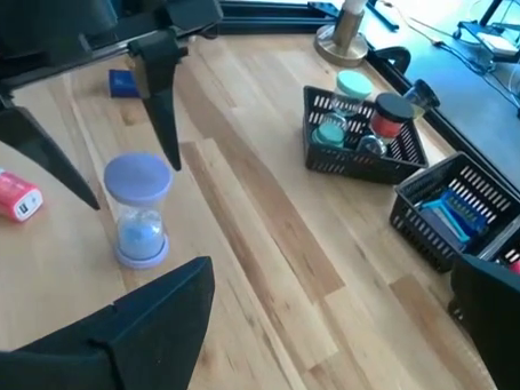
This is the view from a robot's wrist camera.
- Dragging the pale blue lid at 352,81 to the left in the image: toward the centre or away from the centre?
= toward the centre
- Suppose the picture is spun 180°: on which side of the blue block at 121,81 does the pale blue lid land, left or right?
= left
